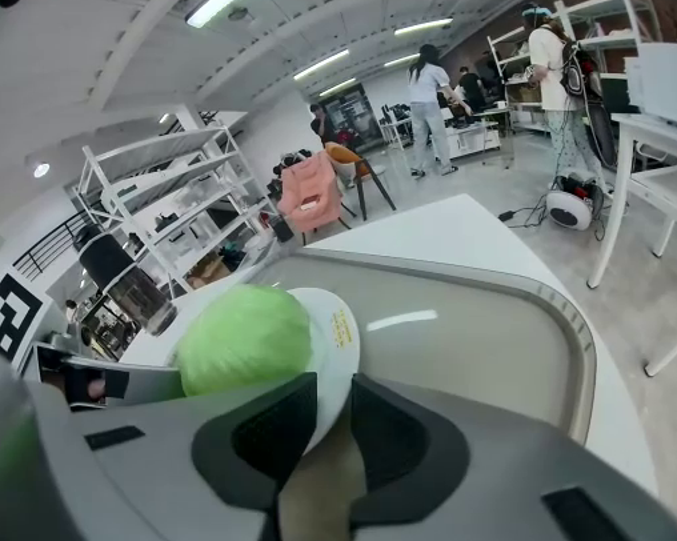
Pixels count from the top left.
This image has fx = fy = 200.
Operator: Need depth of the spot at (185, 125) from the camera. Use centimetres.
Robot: About 231.1 centimetres from the camera.
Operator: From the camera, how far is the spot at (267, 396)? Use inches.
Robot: It's roughly 2.9 inches from the lens.
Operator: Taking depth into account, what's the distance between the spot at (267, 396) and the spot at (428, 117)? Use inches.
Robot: I get 115.2 inches.
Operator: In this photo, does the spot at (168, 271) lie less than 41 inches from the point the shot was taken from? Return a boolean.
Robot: False
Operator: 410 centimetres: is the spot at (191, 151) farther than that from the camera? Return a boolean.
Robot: False
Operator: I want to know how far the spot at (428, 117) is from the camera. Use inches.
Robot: Approximately 78.4 inches.
